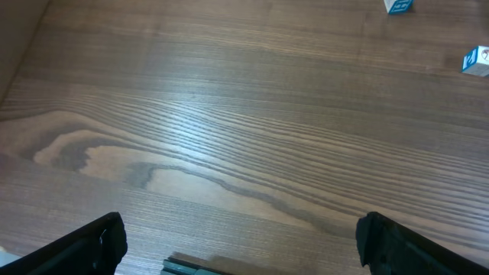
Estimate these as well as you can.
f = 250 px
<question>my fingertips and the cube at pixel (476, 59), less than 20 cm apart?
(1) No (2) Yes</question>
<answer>(1) No</answer>
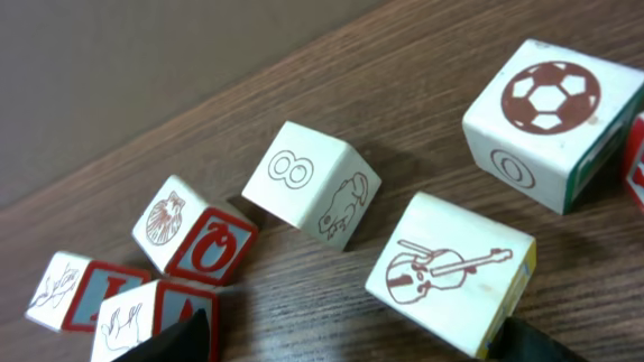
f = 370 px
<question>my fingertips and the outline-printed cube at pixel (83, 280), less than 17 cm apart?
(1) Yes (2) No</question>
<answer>(1) Yes</answer>
